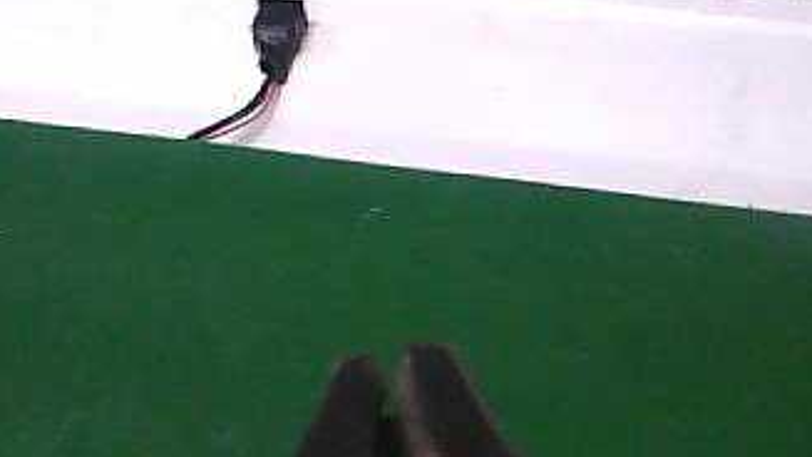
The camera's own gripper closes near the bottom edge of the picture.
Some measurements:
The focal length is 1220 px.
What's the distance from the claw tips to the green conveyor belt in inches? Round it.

10 inches.

